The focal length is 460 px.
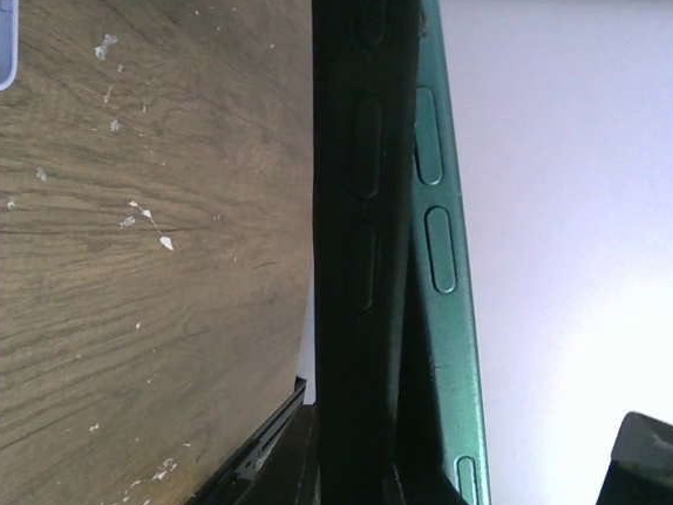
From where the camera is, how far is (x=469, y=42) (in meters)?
0.741

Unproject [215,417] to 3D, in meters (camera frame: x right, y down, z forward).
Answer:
(-0.139, 0.190, 0.524)

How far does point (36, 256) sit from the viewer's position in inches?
10.36

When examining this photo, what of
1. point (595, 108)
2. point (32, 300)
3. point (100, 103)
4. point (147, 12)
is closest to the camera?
point (32, 300)

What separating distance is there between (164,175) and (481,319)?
58.7 cm

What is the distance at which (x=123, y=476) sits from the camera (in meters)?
0.377

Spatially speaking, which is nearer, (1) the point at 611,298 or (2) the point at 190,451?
(2) the point at 190,451

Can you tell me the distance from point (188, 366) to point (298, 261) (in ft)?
0.954

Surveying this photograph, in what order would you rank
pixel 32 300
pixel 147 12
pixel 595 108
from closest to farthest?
1. pixel 32 300
2. pixel 147 12
3. pixel 595 108

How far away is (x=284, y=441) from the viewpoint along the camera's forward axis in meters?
0.074

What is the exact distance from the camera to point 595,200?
2.336 feet

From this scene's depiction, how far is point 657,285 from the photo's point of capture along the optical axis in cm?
69.7

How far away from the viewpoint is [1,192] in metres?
0.237

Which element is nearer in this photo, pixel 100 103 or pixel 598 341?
pixel 100 103

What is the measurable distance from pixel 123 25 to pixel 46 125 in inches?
3.48

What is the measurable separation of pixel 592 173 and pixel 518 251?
163mm

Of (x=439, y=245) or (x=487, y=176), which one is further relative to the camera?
(x=487, y=176)

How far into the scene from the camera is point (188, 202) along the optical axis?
0.398 m

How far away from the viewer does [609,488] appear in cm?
16.3

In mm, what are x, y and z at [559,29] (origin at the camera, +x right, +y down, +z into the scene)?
(346, -345, 706)

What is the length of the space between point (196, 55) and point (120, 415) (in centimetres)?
29.3

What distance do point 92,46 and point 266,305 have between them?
39.3 centimetres

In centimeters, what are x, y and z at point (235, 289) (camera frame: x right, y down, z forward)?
(-11.3, 4.2, 51.6)
